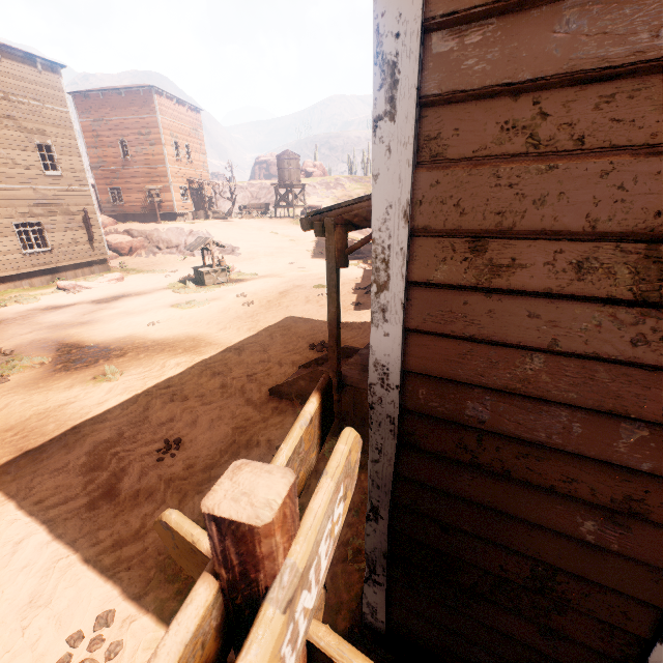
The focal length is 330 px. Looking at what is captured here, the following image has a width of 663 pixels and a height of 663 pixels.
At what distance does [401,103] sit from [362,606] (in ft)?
10.5

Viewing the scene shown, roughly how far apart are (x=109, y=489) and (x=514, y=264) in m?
6.03

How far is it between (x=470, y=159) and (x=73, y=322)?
49.3ft

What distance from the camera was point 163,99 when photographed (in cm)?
2995

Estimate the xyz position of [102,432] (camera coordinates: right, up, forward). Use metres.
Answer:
(-4.28, -1.88, 6.18)

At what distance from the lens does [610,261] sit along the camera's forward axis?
1.09 metres

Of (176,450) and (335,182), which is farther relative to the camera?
(335,182)

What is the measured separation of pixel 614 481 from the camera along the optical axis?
131 centimetres

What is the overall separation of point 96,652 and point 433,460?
3.85 m

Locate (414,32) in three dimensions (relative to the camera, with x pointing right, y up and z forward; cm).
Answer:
(28, 100, 111)

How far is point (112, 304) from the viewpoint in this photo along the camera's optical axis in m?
14.5

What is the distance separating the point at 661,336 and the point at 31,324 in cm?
1638

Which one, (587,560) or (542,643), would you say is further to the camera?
(542,643)

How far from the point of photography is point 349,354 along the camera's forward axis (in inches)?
286

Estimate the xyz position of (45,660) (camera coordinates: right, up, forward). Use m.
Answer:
(-2.67, -3.06, 3.09)

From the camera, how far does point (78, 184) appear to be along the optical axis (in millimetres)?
19438

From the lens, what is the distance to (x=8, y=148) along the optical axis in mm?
16234

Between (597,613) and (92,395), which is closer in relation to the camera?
(597,613)

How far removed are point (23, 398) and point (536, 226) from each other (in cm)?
998

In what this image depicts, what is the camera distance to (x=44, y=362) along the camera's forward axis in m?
9.05

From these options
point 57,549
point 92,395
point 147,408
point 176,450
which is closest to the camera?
point 57,549

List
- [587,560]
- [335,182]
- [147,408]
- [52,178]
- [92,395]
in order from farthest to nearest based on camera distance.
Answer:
1. [335,182]
2. [52,178]
3. [92,395]
4. [147,408]
5. [587,560]

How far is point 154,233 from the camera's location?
1087 inches
